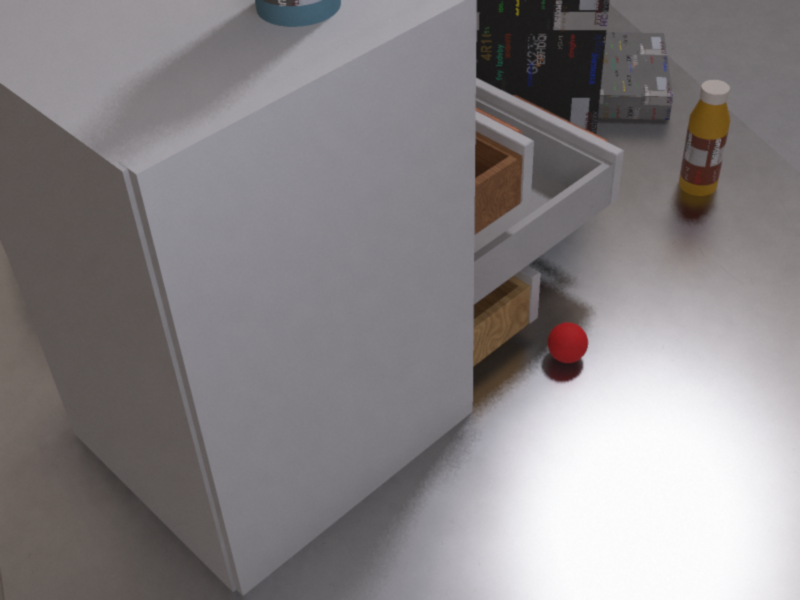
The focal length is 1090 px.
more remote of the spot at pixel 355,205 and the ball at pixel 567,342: the ball at pixel 567,342
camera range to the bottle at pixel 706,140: 121.5 centimeters
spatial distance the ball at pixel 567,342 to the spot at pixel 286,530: 33.2 centimeters
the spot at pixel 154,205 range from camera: 63.0 centimeters
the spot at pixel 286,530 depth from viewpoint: 90.4 centimeters
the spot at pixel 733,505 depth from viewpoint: 95.2 centimeters
